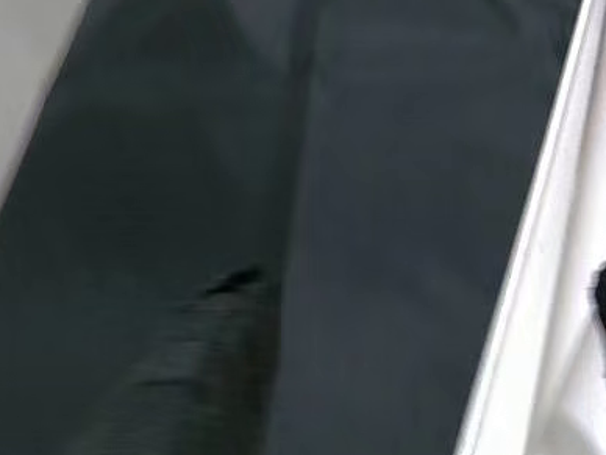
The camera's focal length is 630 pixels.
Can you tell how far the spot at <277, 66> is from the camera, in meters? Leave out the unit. 0.308
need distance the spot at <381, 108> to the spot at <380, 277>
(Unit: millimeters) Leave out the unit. 87
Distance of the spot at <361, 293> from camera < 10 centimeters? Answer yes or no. No
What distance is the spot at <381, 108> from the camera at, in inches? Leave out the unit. 11.6
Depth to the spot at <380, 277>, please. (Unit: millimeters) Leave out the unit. 255
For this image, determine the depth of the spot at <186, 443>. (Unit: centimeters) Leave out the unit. 6.4
